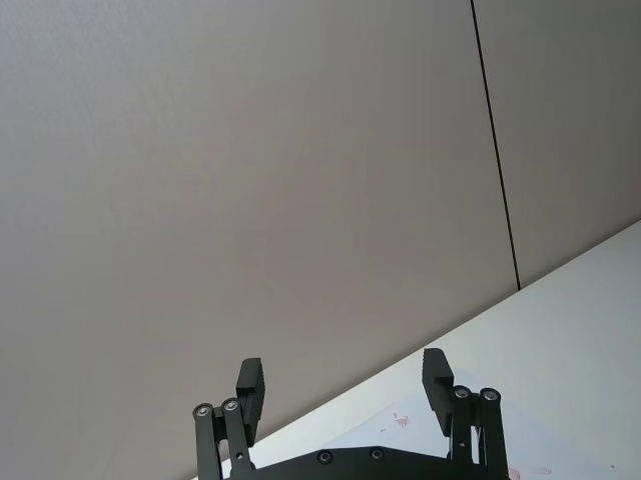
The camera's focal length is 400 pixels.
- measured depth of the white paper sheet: 13.6 inches
